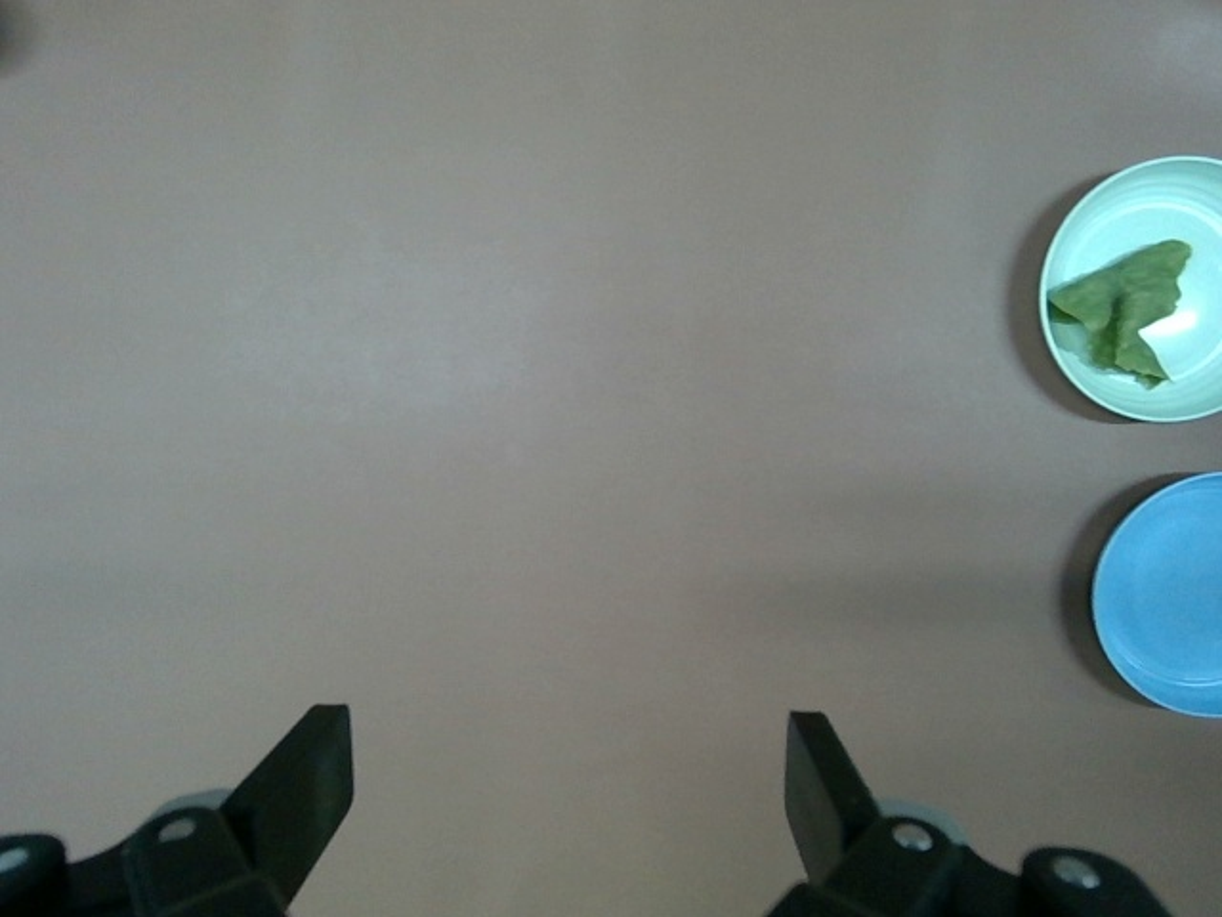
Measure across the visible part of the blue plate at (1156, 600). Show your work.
Actual size ≈ 17.2 cm
Edges: (1157, 491), (1157, 702)
Size in pixels = 702 - 491 = 211 px
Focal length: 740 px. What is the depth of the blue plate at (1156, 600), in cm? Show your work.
Depth = focal length · actual size / size in pixels = 740 · 17.2 / 211 = 60.3 cm
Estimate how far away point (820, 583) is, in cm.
61.1
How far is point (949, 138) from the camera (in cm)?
57.8
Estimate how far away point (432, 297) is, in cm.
60.4
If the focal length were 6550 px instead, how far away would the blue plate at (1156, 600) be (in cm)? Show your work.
Depth = focal length · actual size / size in pixels = 6550 · 17.2 / 211 = 533.9 cm
